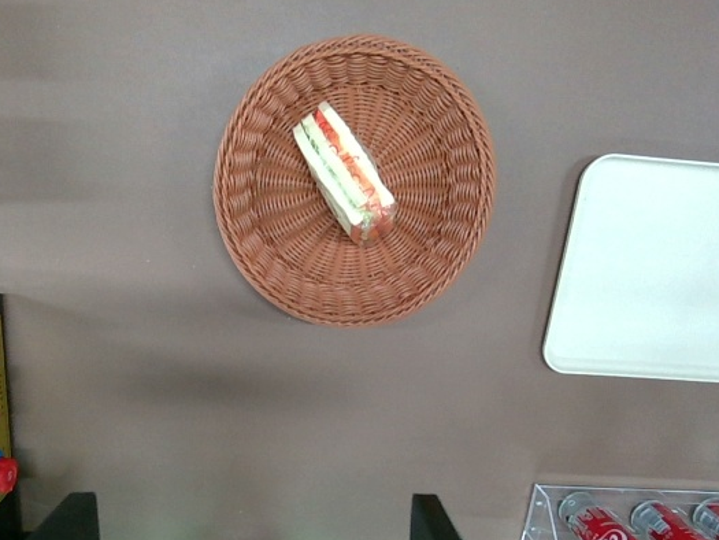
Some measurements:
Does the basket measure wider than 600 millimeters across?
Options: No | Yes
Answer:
No
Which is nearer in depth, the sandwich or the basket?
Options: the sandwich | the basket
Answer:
the sandwich
